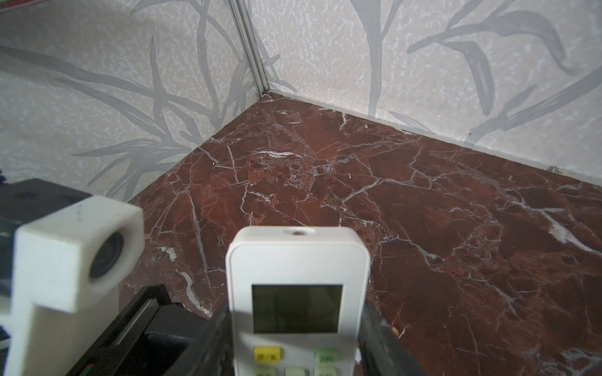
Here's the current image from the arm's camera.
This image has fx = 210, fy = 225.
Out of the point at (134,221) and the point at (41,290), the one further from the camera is the point at (134,221).
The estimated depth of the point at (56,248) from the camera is 6.7 centimetres.
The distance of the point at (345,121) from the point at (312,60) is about 17.7 centimetres.
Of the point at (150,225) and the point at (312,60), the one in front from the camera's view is the point at (150,225).
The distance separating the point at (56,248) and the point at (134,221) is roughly 2.7 centimetres.
